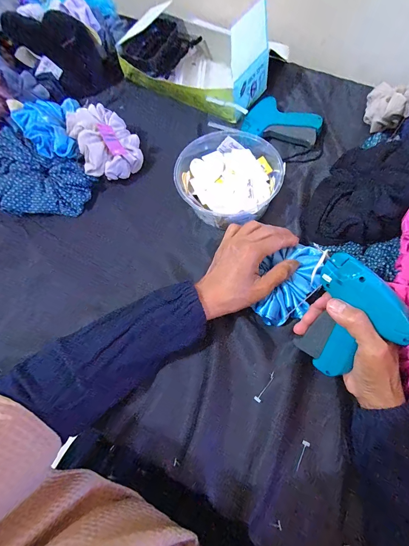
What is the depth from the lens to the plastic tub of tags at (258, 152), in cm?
39.6
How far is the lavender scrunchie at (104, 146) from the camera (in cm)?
42.4
